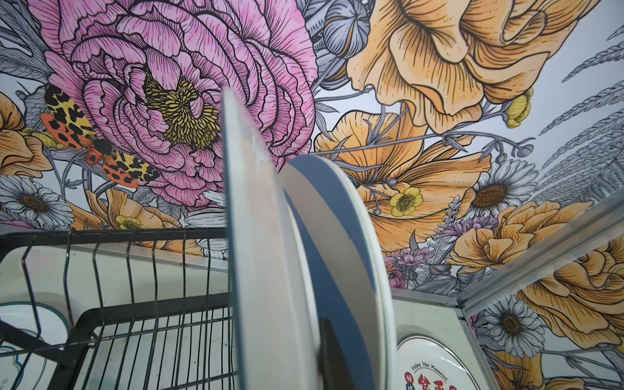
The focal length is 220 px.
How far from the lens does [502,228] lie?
0.436m

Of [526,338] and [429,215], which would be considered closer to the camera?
[429,215]

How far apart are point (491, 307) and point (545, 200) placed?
12.17 inches

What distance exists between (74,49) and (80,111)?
79mm

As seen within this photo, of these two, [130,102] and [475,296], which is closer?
[130,102]

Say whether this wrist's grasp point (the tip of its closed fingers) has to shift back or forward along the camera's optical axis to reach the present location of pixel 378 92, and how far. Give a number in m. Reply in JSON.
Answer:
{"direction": "forward", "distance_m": 0.187}

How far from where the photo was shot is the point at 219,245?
47.9 cm

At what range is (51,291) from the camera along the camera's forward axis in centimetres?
37.6

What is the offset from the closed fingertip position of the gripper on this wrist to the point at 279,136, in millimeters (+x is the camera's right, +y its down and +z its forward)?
(-37, -147, 225)

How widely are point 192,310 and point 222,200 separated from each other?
0.190 m

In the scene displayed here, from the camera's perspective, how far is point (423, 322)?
1.712ft

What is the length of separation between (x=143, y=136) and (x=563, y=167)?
647 mm

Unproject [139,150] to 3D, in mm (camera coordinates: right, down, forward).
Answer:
(-256, -82, 336)

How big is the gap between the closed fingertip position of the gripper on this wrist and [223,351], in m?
0.356

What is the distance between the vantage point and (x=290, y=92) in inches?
11.09

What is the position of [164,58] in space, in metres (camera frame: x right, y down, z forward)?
(-0.168, -0.166, 0.260)

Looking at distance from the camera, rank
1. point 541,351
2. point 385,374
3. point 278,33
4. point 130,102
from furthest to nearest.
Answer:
point 541,351
point 130,102
point 278,33
point 385,374

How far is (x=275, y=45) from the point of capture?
0.823 feet

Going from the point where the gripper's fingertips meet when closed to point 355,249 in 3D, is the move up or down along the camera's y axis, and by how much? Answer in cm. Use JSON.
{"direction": "up", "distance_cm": 3.2}

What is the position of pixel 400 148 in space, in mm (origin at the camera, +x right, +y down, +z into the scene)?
(143, -83, 328)

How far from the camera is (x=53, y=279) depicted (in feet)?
1.277

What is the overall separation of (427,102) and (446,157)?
0.311ft

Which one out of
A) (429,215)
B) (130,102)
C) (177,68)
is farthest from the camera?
(429,215)

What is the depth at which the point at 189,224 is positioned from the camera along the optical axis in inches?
17.35

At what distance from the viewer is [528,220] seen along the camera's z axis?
420mm

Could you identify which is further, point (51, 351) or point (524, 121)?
point (524, 121)

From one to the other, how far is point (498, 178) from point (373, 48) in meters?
0.291
